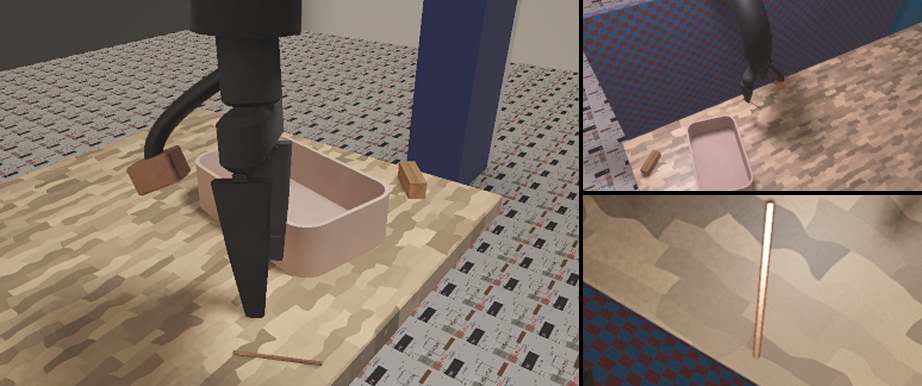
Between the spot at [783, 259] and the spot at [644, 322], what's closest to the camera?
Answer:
The spot at [783, 259] is closer to the camera.
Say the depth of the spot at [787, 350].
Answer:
Maybe 0.194 m.
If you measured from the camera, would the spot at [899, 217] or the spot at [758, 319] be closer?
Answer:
That would be the spot at [899, 217].
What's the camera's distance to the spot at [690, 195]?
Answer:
Around 0.161 m.
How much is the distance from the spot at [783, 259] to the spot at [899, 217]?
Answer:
Just about 0.049 m.
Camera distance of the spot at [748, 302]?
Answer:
0.183 m from the camera.
